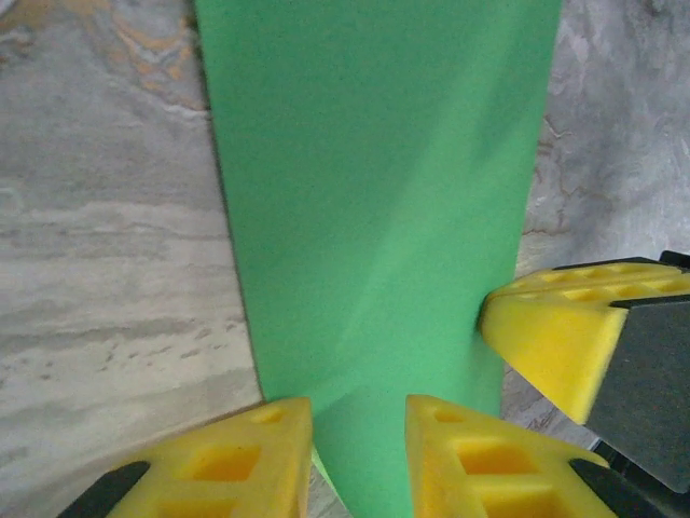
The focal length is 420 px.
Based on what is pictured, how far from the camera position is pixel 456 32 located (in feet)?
0.306

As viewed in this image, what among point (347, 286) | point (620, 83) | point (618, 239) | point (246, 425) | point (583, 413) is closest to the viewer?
point (246, 425)

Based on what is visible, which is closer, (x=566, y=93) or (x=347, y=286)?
(x=347, y=286)

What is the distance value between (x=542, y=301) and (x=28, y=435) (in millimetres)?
124

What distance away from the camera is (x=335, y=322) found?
0.097 m

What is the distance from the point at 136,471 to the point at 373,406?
6.7cm

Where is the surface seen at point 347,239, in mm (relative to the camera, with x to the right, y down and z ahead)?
(-1, -4, 92)

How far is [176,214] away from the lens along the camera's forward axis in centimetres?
6.7

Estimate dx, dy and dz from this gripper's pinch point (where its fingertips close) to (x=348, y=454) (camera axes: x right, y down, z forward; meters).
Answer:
(-0.002, 0.018, 0.022)

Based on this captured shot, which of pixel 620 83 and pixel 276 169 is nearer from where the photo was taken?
pixel 276 169

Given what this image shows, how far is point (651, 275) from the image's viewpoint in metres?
0.136

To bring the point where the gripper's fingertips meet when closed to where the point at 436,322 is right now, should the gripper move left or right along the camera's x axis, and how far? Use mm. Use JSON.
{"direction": "right", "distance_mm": 24}

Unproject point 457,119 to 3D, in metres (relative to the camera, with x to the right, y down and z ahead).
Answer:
(0.026, -0.034, 0.103)

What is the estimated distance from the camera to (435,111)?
0.097 meters

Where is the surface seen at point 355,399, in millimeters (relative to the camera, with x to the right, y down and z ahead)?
(1, 36, 110)

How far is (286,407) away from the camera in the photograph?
83mm

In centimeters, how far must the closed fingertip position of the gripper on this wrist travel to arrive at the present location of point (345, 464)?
3.1

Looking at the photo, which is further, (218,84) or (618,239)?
(618,239)

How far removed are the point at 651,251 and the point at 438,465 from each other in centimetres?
27.2

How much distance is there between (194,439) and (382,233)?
0.057 meters

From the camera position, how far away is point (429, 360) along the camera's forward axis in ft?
0.422

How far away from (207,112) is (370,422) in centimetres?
9.0

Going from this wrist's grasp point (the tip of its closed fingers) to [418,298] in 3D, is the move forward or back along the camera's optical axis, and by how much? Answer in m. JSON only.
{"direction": "forward", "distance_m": 0.023}

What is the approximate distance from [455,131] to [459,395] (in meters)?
0.091

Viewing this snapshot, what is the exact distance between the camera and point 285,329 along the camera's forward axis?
88mm

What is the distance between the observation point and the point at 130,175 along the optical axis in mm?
61

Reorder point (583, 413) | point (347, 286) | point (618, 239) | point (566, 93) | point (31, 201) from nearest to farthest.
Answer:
1. point (31, 201)
2. point (347, 286)
3. point (583, 413)
4. point (566, 93)
5. point (618, 239)
